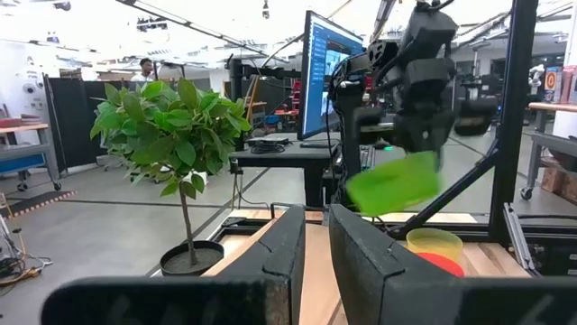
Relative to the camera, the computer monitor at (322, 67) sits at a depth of 1.11 meters.
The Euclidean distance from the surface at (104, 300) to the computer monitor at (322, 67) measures 1.15 meters.
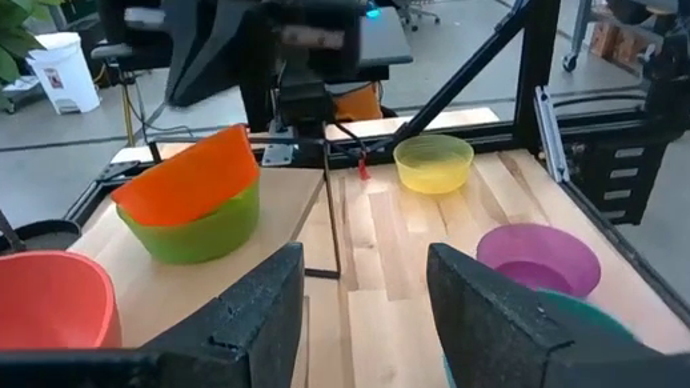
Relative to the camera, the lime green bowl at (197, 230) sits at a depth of 0.32 meters.
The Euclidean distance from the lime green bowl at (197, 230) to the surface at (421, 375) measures 0.24 meters.
